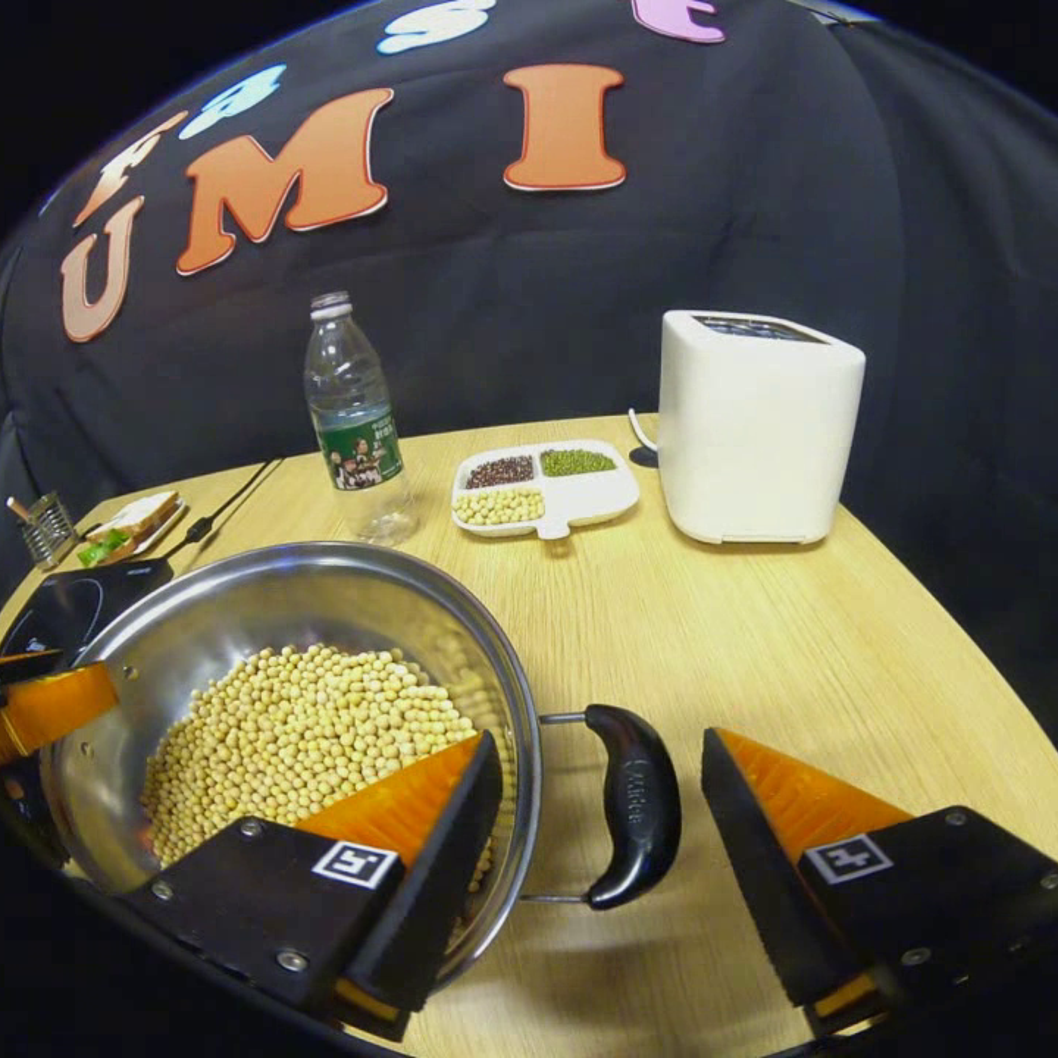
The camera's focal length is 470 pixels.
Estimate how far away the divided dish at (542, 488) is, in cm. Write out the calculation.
True span ≈ 15.6 cm
Edges: (451, 501), (637, 482)
Apparent span = √((637 − 451)² + (501 − 482)²) = 187 px
Depth = focal length × true span / apparent span = 470 × 15.6 / 187 = 39.2 cm
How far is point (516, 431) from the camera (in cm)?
56.4
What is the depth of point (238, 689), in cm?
19.9
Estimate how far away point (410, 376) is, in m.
0.594
